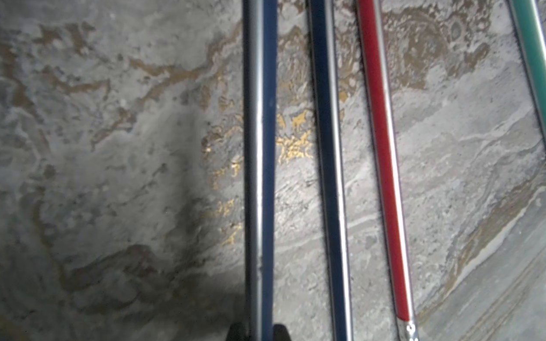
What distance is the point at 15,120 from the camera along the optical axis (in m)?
0.072

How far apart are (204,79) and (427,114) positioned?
85 millimetres

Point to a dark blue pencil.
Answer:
(260, 114)

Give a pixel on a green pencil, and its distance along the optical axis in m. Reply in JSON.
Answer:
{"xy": [536, 82], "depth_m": 0.127}

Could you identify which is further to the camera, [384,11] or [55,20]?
[384,11]

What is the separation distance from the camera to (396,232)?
113 mm

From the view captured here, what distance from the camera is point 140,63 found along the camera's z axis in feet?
0.259

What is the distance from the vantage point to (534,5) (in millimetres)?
115

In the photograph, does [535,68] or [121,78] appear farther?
[535,68]

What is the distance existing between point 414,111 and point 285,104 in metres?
0.052

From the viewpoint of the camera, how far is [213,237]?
9.4 centimetres

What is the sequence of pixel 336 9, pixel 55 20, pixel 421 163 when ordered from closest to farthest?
pixel 55 20, pixel 336 9, pixel 421 163

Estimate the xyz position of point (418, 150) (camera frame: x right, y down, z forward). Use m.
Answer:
(0.056, -0.007, 0.116)

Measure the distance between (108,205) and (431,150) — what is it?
0.117 metres

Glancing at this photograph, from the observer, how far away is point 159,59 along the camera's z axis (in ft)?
0.264

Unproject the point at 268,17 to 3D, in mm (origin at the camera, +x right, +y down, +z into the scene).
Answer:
(-1, -41, 84)

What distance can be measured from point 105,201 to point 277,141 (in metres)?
0.054

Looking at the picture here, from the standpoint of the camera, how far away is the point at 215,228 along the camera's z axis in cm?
9.4

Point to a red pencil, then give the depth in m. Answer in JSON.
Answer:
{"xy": [381, 136], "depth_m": 0.105}

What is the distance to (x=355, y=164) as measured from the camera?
107 millimetres
